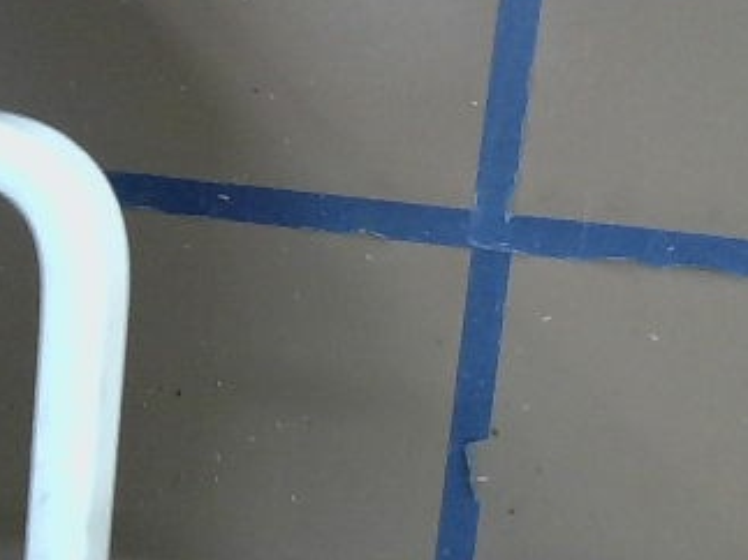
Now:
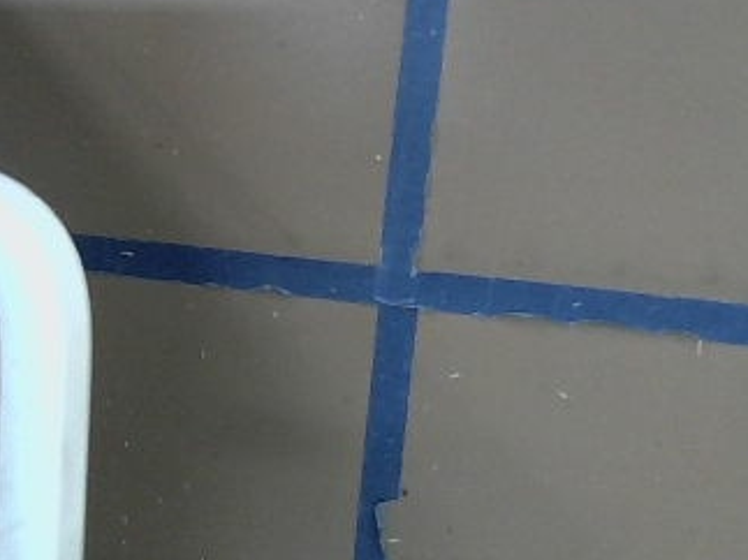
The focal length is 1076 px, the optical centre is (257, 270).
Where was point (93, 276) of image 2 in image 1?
[185, 220]
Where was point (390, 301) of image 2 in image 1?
[483, 245]
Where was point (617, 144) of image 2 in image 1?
[714, 90]
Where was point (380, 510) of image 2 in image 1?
[470, 449]
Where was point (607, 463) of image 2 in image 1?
[696, 405]
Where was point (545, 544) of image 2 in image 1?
[632, 483]
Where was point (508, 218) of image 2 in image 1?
[603, 163]
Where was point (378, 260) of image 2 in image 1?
[473, 204]
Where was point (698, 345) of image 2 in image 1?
out of view
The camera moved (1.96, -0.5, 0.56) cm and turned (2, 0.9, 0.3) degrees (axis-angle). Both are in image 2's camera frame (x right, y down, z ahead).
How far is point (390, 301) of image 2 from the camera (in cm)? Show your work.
Match in image 1: (483, 245)
Lens distortion: small
Without the rotation = (483, 245) rotated by (-2, -0.9, -0.3) degrees = (465, 281)
Disparity in x = 465 - 390 = 75 px
Pixels from centre = 465 - 257 = 208 px
Depth = (focal length * move right - pixels from centre * move ahead) / disparity = (1076 * 1.96 - 208 * 0.56) / 75 = (2108.96 - 116.48) / 75 = 1992.48 / 75 = 26.6 cm
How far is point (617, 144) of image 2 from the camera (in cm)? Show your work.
Match in image 1: (714, 90)
Lens distortion: small
Without the rotation = (714, 90) rotated by (-2, -0.9, -0.3) degrees = (691, 127)
Disparity in x = 691 - 617 = 74 px
Pixels from centre = 691 - 257 = 434 px
Depth = (focal length * move right - pixels from centre * move ahead) / disparity = (1076 * 1.96 - 434 * 0.56) / 74 = (2108.96 - 243.04) / 74 = 1865.92 / 74 = 25.2 cm
